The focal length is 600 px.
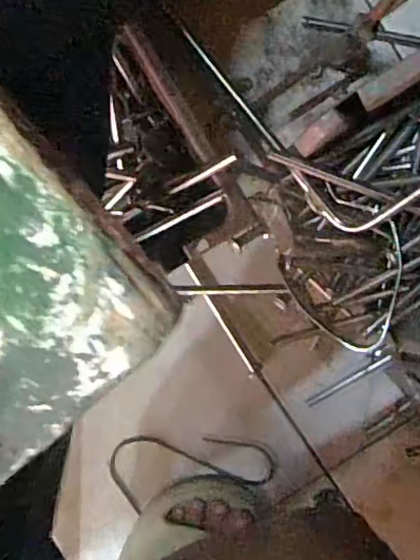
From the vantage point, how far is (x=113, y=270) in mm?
119

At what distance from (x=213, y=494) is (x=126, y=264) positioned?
1.991ft

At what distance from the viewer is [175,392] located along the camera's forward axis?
26.32 inches

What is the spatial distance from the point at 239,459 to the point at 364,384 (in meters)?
0.161

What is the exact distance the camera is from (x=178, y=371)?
2.179ft

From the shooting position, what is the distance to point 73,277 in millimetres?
119

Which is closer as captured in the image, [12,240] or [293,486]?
[12,240]

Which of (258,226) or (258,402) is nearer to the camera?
(258,226)

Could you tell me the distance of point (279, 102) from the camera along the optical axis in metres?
0.604

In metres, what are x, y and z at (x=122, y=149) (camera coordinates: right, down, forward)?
(-0.074, -0.112, 0.512)

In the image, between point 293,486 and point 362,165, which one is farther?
point 293,486

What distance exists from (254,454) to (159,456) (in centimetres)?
10.5

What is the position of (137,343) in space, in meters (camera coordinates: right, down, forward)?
(-0.014, 0.013, 0.123)

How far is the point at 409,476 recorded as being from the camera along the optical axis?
0.686m

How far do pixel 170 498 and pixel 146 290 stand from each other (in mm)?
602

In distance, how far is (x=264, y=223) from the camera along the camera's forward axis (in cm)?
51.6

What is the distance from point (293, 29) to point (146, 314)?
54.1cm

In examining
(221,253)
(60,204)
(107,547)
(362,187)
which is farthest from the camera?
(107,547)

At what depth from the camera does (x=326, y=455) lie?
67.7 centimetres

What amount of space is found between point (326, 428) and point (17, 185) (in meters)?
0.609

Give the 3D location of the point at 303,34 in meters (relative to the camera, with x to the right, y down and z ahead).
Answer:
(0.095, -0.249, 0.587)

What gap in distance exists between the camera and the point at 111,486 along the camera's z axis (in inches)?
27.29

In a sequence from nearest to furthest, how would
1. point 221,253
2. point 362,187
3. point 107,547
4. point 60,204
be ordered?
1. point 60,204
2. point 362,187
3. point 221,253
4. point 107,547
